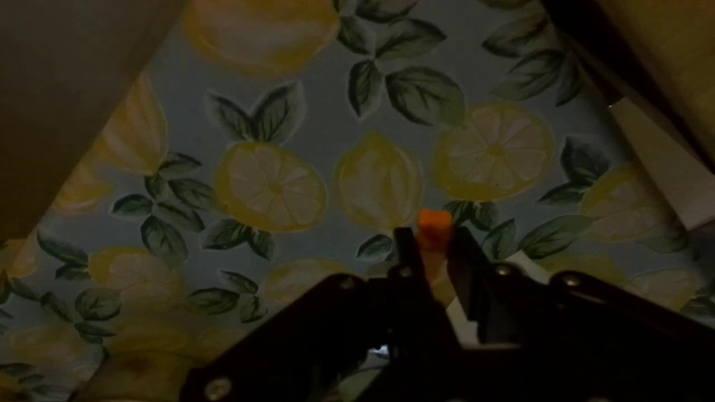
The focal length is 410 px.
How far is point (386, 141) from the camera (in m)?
0.262
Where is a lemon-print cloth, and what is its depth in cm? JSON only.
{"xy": [319, 116], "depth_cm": 25.1}
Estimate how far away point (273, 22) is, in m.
0.218
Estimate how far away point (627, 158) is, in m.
0.270
